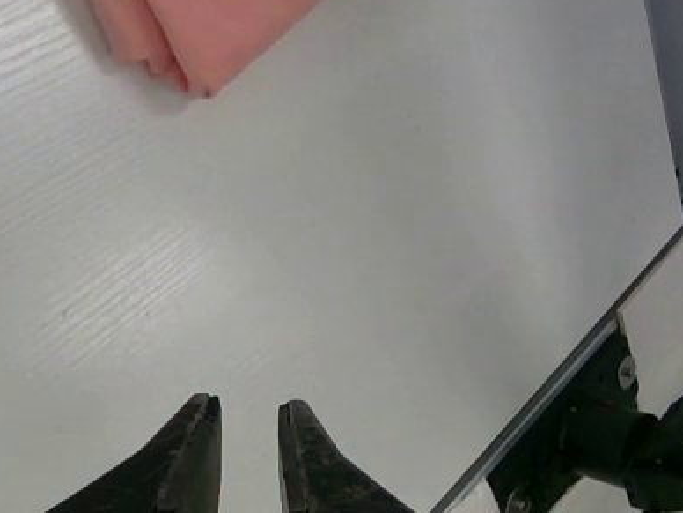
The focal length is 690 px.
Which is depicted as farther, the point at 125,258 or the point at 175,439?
the point at 125,258

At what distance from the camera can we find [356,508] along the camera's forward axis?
0.080 m

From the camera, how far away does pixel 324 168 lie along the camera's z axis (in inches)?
15.53

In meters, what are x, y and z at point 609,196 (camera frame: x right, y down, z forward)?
(0.219, -0.047, 0.592)

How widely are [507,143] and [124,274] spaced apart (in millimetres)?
296

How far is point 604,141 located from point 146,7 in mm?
407

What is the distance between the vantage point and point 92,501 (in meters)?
0.081

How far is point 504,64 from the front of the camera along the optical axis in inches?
19.36

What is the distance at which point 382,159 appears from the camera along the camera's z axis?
1.391 feet

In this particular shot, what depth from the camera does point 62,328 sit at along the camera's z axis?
0.986 feet

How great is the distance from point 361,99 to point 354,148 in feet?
0.093

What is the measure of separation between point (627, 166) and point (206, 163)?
0.403 meters

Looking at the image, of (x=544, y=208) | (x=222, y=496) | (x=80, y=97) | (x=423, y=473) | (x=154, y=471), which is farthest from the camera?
(x=544, y=208)

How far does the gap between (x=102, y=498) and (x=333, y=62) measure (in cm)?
34.2

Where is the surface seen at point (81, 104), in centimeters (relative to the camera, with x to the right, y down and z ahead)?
(-11.5, -6.7, 30.2)

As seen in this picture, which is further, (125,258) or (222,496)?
(222,496)

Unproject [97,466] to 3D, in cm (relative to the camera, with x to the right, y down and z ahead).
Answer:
(-11.7, 10.0, 31.4)

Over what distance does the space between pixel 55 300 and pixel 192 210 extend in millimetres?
81

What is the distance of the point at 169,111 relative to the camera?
0.330 m

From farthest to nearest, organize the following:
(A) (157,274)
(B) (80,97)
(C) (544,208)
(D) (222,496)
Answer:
(C) (544,208), (D) (222,496), (A) (157,274), (B) (80,97)

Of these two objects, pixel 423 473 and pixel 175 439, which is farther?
pixel 423 473

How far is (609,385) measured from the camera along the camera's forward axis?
0.608 metres

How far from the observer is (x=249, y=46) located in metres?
0.330
